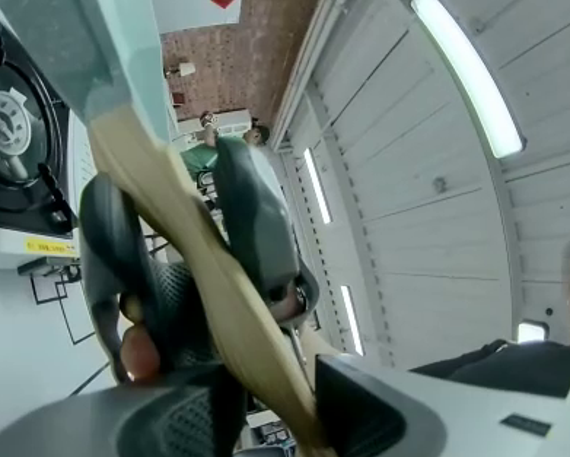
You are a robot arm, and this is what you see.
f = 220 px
Seen from the camera, the point at (340,145) lies at a depth of 9.9 ft.
Judging by eye, the point at (442,94) is 4.7 ft from the camera.
Along the camera's viewing axis, the point at (384,143) is 7.3 ft out.
